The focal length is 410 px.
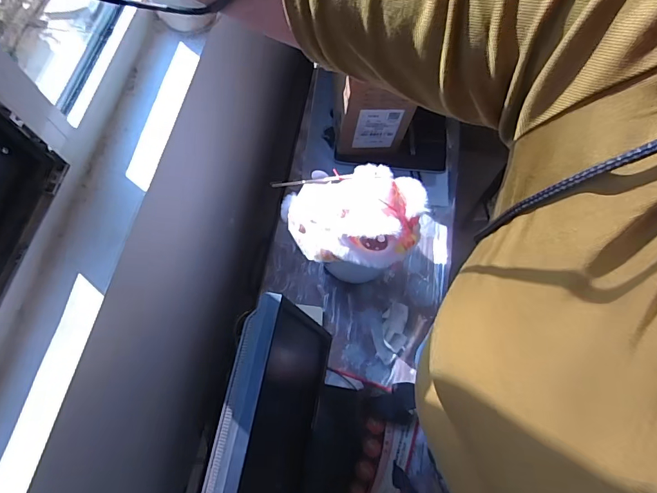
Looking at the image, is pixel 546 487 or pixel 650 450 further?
pixel 546 487

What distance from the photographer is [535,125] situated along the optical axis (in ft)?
0.640

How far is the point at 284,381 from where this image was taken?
847 millimetres

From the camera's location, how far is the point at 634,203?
0.567ft

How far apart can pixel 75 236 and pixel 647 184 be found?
0.649 m

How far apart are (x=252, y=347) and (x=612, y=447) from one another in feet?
1.360

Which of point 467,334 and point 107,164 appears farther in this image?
point 107,164

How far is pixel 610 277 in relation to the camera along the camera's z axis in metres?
0.194

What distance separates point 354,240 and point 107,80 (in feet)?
1.487

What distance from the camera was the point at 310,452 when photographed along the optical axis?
0.844 m

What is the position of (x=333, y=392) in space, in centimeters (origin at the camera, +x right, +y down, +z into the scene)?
(0.9, 30.2, 86.8)

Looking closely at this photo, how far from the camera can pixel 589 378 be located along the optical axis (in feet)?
0.671

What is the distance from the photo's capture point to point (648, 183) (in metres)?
0.168

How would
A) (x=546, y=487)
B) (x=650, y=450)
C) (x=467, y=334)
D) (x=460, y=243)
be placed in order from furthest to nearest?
(x=460, y=243) → (x=546, y=487) → (x=467, y=334) → (x=650, y=450)

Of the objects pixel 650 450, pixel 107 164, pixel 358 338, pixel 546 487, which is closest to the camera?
pixel 650 450

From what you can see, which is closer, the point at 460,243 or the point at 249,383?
the point at 249,383

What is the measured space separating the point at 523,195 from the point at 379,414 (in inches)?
30.43

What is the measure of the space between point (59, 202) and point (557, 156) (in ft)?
2.080

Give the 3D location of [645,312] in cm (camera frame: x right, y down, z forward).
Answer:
(13.3, 2.8, 17.9)

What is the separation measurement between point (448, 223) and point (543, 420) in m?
0.874

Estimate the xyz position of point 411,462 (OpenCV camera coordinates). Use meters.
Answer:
(0.173, 0.450, 0.882)

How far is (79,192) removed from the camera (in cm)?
60.5

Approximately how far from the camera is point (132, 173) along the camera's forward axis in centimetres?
61.6
